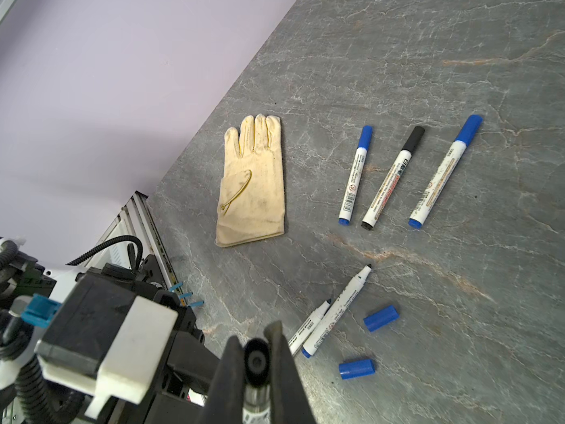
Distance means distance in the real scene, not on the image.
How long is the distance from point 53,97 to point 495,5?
2.404 ft

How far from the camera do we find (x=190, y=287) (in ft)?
1.53

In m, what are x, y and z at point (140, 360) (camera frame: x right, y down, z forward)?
(-0.057, 0.055, 0.106)

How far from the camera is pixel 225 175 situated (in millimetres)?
513

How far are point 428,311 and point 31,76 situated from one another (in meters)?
0.70

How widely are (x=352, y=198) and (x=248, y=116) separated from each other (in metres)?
0.28

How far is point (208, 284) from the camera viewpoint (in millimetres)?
449

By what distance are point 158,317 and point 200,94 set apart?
2.030 ft

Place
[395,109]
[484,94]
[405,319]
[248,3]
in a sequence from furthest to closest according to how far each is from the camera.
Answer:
[248,3] > [395,109] > [484,94] > [405,319]

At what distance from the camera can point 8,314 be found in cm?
11.5

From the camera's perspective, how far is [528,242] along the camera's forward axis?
0.904 ft

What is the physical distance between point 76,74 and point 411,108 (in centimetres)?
59.5

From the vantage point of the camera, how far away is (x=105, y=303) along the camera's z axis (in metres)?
0.11

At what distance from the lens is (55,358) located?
0.10 meters

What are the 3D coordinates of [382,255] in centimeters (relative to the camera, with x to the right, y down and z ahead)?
(11.4, 4.6, 33.3)

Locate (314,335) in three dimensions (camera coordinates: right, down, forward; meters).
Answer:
(0.035, 0.133, 0.326)

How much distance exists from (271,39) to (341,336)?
0.59 m

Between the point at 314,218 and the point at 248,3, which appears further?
the point at 248,3

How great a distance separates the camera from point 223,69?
2.066 ft

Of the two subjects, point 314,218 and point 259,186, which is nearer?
point 314,218

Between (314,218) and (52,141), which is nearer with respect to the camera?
(314,218)

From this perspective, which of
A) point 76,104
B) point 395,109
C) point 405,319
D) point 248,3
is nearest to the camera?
point 405,319

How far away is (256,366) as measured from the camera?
3.15 inches
